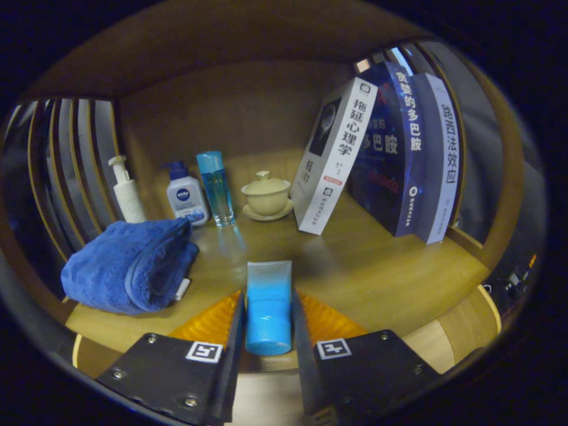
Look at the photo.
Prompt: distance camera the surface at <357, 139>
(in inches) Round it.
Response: 8

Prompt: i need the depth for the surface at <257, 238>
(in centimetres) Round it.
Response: 26

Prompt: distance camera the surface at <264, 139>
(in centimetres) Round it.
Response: 35

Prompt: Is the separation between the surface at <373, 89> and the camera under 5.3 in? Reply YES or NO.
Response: NO

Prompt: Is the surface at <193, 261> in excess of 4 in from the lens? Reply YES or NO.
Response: YES

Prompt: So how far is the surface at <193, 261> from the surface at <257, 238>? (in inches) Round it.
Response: 4

